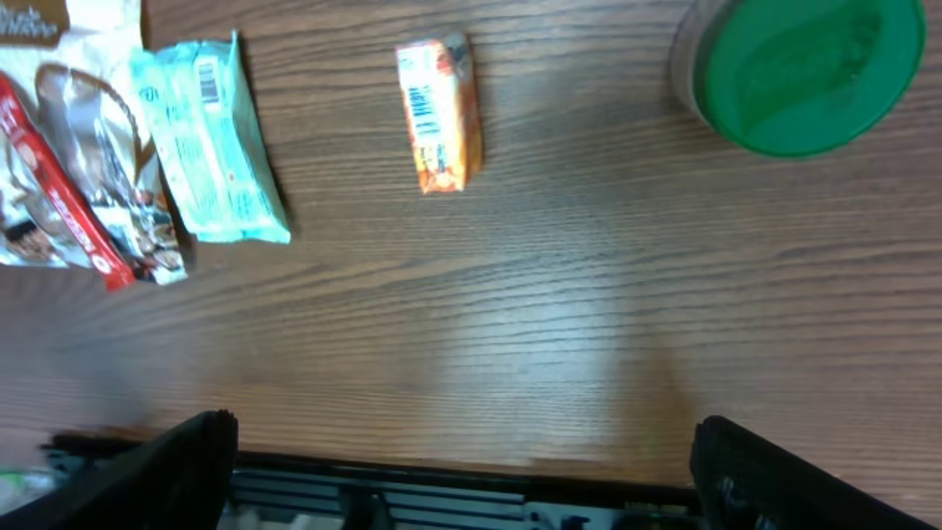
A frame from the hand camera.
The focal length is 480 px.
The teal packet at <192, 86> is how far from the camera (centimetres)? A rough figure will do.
29 centimetres from the camera.
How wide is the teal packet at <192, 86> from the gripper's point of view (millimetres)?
Roughly 69 millimetres.
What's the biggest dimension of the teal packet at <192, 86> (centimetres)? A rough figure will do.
It's about 13 centimetres long.
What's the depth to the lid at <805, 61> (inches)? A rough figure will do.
I'd say 6 inches.
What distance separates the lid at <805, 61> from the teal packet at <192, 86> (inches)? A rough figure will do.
Around 12 inches.
